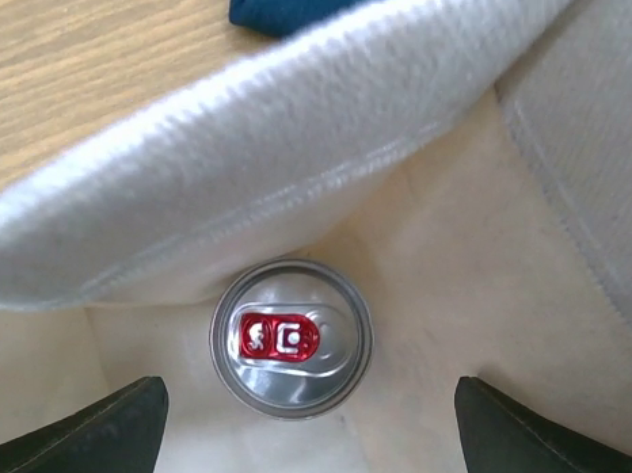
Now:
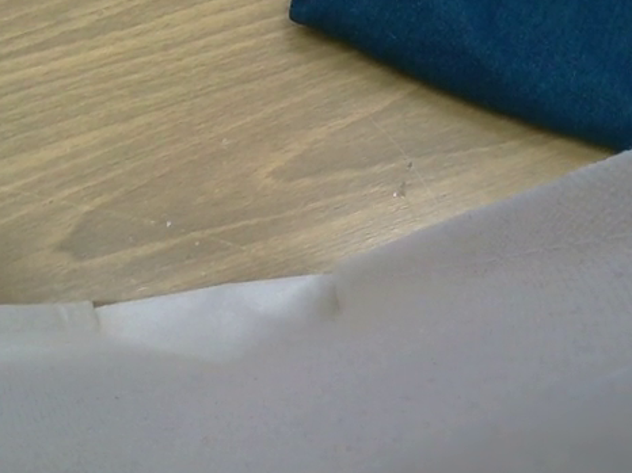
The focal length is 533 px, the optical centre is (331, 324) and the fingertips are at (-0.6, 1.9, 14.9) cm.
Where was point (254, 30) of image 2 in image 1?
[200, 34]
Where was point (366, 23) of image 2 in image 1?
[294, 22]
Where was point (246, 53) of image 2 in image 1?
[194, 54]
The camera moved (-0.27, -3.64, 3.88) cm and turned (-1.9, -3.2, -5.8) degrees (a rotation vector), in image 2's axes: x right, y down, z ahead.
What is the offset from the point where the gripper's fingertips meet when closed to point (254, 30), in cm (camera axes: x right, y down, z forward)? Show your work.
In image 1: (200, 34)
Lens distortion: small
With the camera's turn undone = (200, 34) rotated by (1.9, 3.2, 5.8) degrees = (260, 3)
Shift in y = 3 - 30 = -27 px
Pixels from centre = 3 - 324 = -321 px
Depth = (focal length × move down - pixels from centre × move ahead) / shift = (533 × (-3.64) - (-321) × 3.88) / (-27) = (-1940.12 - (-1245.48)) / (-27) = -694.64 / (-27) = 25.7 cm
Right of the camera ≈ -3.8 cm
Down from the camera ≈ -14.4 cm
From the fingertips = (right, down, depth) - fingertips = (-3.8, -14.4, 25.7) - (-0.6, 1.9, 14.9) = (-3.2, -16.3, 10.8) cm
Between the fingers? no
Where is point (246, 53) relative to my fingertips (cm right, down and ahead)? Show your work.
In image 1: (194, 54)
Lens distortion: small
With the camera's turn undone = (194, 54) rotated by (1.9, 3.2, 5.8) degrees = (252, 24)
Shift in y = 24 - 53 = -29 px
Pixels from centre = 24 - 324 = -300 px
Depth = (focal length × move down - pixels from centre × move ahead) / shift = (533 × (-3.64) - (-300) × 3.88) / (-29) = (-1940.12 - (-1164)) / (-29) = -776.12 / (-29) = 26.8 cm
Right of the camera ≈ -4.4 cm
Down from the camera ≈ -13.7 cm
From the fingertips = (right, down, depth) - fingertips = (-4.4, -13.7, 26.8) - (-0.6, 1.9, 14.9) = (-3.8, -15.6, 11.9) cm
Between the fingers? no
